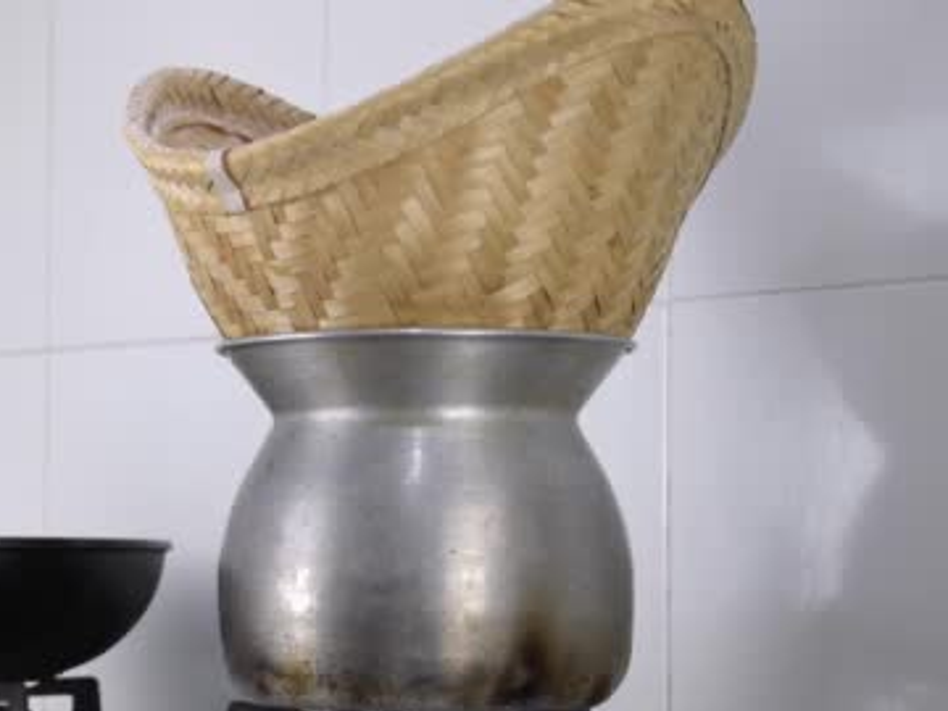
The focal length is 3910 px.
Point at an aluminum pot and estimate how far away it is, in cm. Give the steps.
Position in the image: (425, 525)
Edge pixels: (246, 483), (630, 578)
Size in pixels = √((630 − 246)² + (578 − 483)²) = 396 px
Real size ≈ 20.3 cm
Distance = focal length × real size ÷ size in pixels = 3910 × 20.3 ÷ 396 = 200.4 cm
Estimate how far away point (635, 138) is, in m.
2.00
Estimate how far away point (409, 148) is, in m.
1.99
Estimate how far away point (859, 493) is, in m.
2.19
